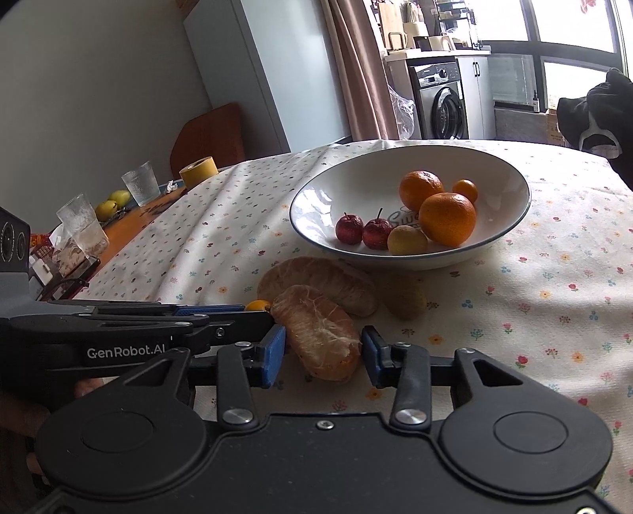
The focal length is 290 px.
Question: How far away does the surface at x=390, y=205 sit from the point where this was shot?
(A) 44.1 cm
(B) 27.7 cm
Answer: B

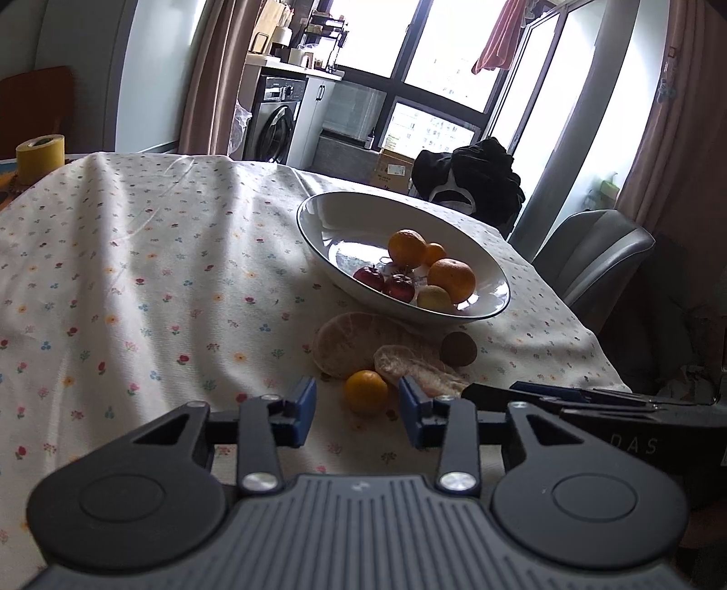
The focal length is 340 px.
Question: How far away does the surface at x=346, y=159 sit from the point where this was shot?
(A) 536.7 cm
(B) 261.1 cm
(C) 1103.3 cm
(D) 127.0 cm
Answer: B

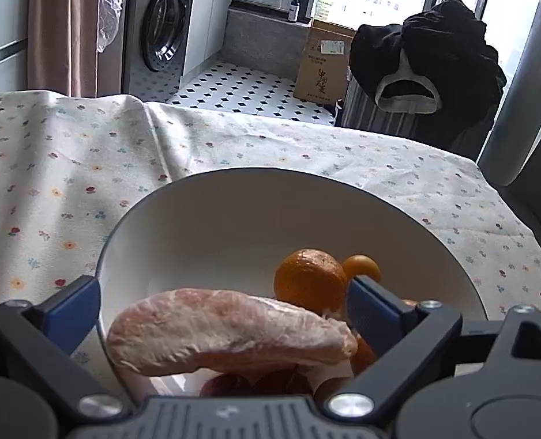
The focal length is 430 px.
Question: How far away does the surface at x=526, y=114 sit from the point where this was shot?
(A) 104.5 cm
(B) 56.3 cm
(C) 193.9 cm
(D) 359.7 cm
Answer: A

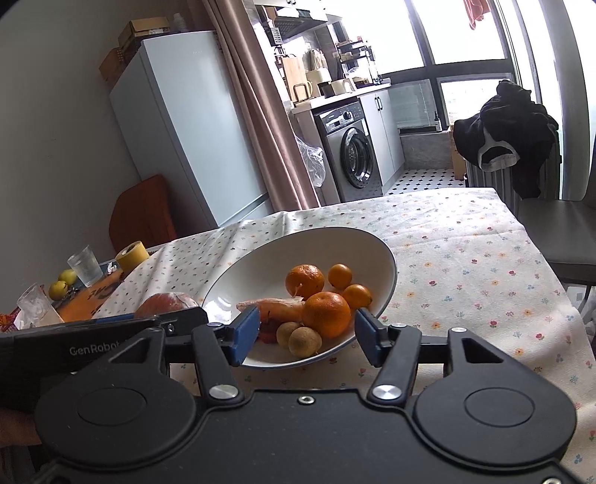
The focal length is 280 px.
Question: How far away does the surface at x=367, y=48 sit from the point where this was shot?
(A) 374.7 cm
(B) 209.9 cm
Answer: B

